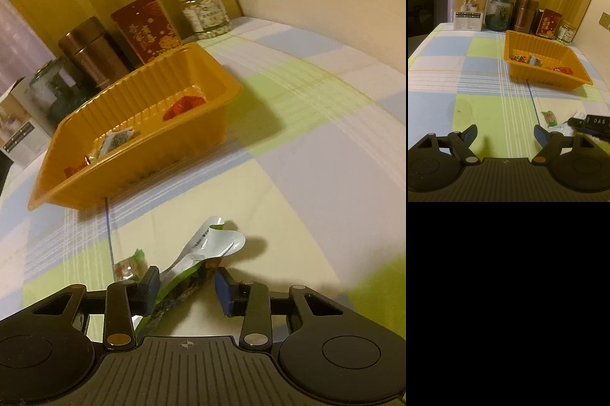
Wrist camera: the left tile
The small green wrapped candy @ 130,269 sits 19.4cm from the camera.
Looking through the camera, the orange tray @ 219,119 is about 21.4cm away.
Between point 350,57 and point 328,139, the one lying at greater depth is point 350,57.
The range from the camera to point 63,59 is 39.3cm.
